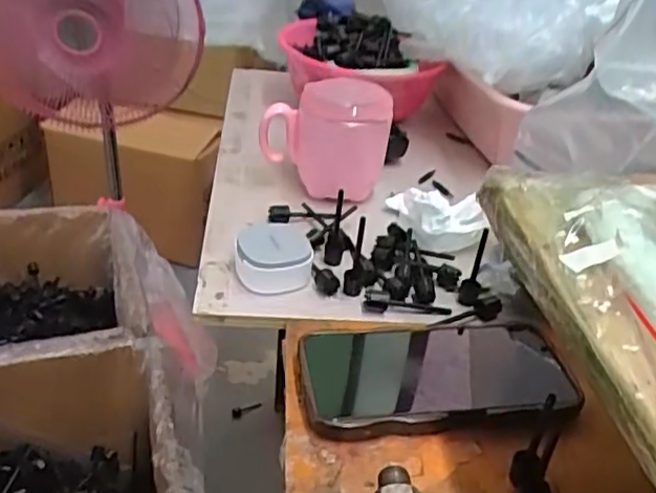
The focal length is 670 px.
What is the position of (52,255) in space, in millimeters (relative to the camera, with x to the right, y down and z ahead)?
(-435, 14, 1057)

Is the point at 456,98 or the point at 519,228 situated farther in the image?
the point at 456,98

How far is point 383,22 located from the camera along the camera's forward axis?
2.271 ft

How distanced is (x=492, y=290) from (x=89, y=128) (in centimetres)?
78.7

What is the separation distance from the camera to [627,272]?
0.281m

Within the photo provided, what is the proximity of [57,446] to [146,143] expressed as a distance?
2.673 ft

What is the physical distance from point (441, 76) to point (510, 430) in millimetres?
429

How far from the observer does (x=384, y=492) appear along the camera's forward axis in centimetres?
26.5

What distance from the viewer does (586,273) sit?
287 mm

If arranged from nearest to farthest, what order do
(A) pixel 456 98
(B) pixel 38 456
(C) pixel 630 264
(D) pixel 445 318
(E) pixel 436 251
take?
(C) pixel 630 264
(D) pixel 445 318
(E) pixel 436 251
(A) pixel 456 98
(B) pixel 38 456

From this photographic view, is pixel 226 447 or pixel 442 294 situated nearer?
pixel 442 294

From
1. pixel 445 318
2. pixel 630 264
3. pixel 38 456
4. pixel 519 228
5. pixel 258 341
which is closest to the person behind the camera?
pixel 630 264

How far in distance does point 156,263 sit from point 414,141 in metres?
0.565

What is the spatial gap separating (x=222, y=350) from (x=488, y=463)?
1056 millimetres

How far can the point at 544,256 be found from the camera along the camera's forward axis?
0.999 ft

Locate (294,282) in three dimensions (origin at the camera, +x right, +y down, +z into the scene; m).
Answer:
(-0.024, 0.026, 0.485)

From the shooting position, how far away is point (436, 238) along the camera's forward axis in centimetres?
52.9

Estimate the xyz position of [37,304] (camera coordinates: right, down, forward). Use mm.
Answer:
(-421, 84, 969)

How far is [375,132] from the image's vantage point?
0.558 metres

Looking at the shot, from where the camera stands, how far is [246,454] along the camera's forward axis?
4.676ft

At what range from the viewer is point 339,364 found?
0.726 m

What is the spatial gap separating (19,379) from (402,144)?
0.509m

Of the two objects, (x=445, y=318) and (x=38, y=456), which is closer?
(x=445, y=318)
